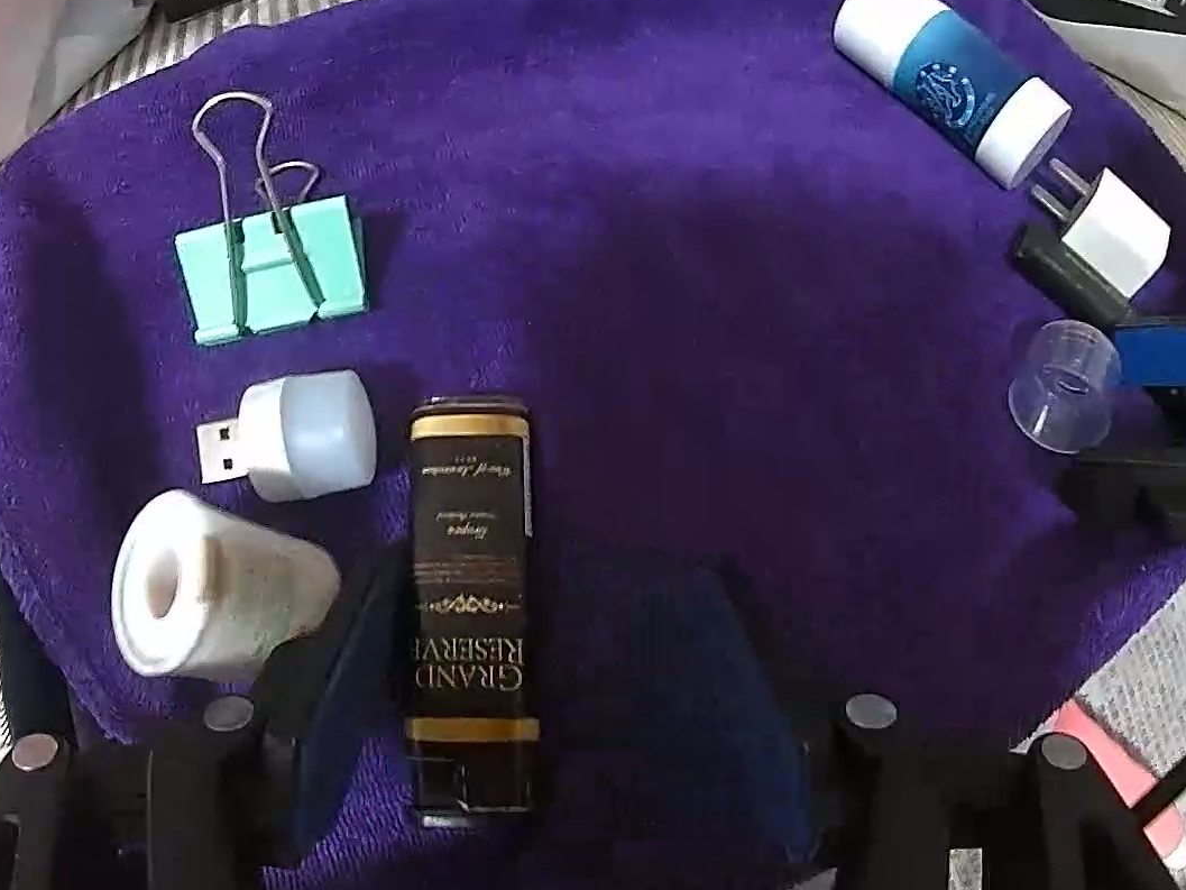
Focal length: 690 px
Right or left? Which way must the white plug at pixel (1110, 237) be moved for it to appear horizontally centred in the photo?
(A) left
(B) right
A
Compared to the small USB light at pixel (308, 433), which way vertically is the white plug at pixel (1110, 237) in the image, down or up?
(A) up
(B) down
A
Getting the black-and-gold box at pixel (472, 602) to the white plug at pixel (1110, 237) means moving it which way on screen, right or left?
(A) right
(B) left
A
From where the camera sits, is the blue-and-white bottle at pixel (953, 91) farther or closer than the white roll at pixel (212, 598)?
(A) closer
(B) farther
B
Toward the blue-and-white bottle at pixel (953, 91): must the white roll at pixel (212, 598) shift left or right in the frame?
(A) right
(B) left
A
